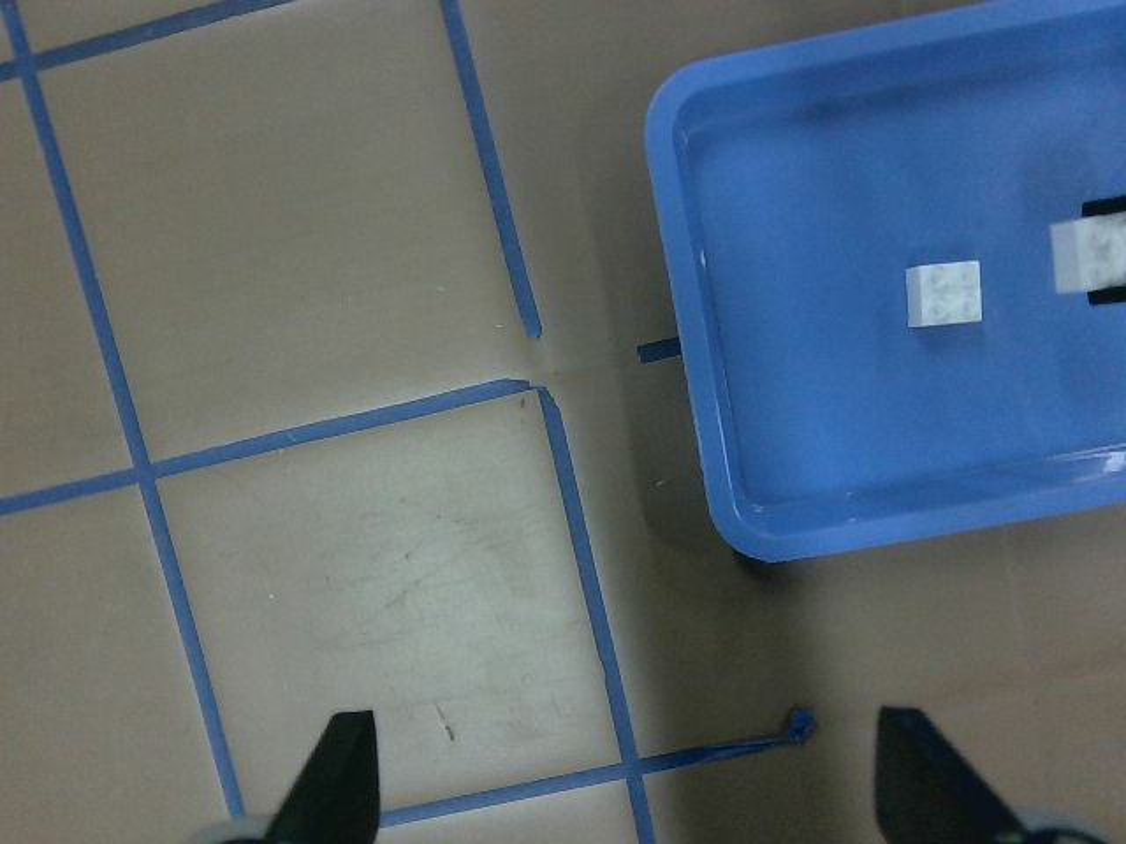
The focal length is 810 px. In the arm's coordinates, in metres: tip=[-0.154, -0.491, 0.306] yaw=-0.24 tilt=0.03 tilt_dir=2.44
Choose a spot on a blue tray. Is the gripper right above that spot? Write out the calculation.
Blue tray: at (822, 166)
Where the gripper would land: (603, 473)
Error right in the image ≈ 0.123 m
Error up in the image ≈ 0.172 m
Image right, in the arm's axes = (cos(yaw), sin(yaw)) = (cos(-0.24), sin(-0.24)) = (0.971, -0.238)
Image up, in the arm's axes = (-sin(yaw), cos(yaw)) = (0.238, 0.971)
Move = error right · image right + error up · image up = 0.123 · (0.971, -0.238) + 0.172 · (0.238, 0.971) = (0.160, 0.138) m
New position = tip + move = (-0.154, -0.491) + (0.160, 0.138) = (0.006, -0.353) m
Distance to move = √(0.160² + 0.138²) = 0.211 m
Lined up (within 0.02 m)? 0.211 ≥ 0.02, so no
